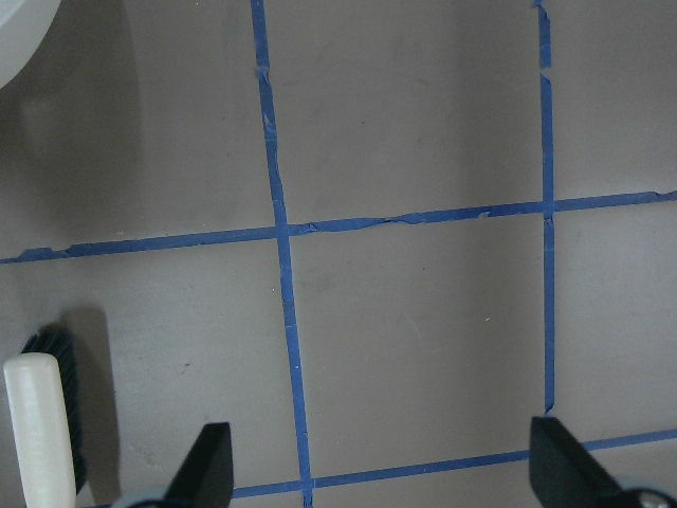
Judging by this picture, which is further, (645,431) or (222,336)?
(645,431)

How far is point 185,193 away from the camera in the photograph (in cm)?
40.8

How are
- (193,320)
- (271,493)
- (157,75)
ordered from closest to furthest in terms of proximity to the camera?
(157,75)
(193,320)
(271,493)

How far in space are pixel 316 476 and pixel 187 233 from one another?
0.254m

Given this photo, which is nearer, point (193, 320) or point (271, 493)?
point (193, 320)

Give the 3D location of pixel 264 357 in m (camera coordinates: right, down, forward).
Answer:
(-0.067, 0.092, 0.437)

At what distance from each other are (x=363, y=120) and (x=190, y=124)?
141 millimetres

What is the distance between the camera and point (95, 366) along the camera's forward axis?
425mm

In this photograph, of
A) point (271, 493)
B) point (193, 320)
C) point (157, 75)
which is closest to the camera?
point (157, 75)

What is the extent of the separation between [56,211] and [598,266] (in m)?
0.474

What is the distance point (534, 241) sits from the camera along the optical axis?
1.451ft

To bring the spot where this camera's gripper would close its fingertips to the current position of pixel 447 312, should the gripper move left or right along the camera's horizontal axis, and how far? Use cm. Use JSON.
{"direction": "right", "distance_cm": 8.5}

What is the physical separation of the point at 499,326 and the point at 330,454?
0.645ft

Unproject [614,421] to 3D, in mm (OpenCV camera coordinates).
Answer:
(267, 164, 479)

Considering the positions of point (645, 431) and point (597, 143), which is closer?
point (597, 143)

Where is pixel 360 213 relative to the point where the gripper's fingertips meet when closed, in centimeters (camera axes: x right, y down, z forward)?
(0.5, -9.3, 26.4)

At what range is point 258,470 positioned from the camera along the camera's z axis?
17.86 inches

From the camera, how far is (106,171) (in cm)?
40.0

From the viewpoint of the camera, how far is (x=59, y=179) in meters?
0.397

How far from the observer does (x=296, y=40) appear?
39.6cm

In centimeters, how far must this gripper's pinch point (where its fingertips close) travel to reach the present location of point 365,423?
31.2

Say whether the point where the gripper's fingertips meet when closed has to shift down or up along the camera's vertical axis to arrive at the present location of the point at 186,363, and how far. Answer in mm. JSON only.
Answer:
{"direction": "down", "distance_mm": 38}

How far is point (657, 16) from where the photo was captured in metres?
0.419

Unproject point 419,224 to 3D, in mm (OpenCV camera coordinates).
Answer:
(69, -25, 430)

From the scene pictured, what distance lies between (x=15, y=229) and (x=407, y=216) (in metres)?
0.326

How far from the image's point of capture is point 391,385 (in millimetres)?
452

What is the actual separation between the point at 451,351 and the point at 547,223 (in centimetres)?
14.4
